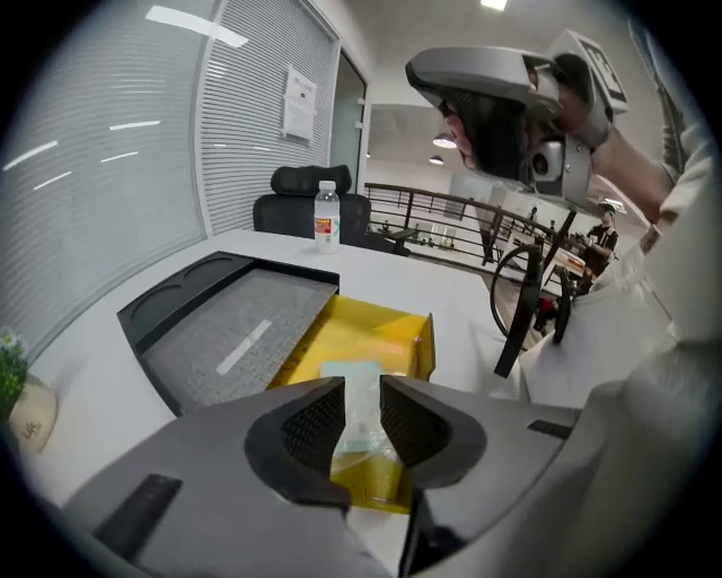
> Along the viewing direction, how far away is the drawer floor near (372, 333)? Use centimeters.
23.4 centimeters
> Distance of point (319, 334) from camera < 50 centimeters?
Yes
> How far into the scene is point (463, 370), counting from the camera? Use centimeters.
19.4 centimeters
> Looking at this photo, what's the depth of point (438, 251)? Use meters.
2.728 meters
